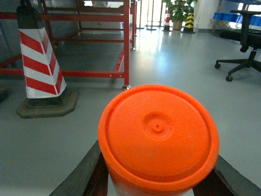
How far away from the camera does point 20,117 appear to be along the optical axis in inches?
41.49

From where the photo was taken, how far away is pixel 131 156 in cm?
6.1

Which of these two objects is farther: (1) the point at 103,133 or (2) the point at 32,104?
(2) the point at 32,104

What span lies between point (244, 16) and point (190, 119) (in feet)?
6.134

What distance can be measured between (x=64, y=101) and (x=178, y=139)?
3.932 ft

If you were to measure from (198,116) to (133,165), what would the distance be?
32mm

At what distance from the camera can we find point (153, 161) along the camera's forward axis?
0.200 feet

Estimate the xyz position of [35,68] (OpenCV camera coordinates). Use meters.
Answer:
(-0.596, -0.203, 0.998)

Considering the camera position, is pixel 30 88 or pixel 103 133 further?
pixel 30 88

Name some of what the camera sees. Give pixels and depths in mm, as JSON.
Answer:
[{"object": "capacitor", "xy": [158, 136], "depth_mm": 64}]

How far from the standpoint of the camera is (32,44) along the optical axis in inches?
37.16

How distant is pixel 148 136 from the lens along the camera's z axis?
63 millimetres

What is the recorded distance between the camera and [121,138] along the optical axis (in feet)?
0.207

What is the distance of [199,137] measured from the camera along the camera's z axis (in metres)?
0.063

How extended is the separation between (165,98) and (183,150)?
0.021m

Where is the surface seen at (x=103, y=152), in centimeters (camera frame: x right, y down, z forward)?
(-1.1, 1.9, 6.2)

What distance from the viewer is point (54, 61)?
109.2 centimetres
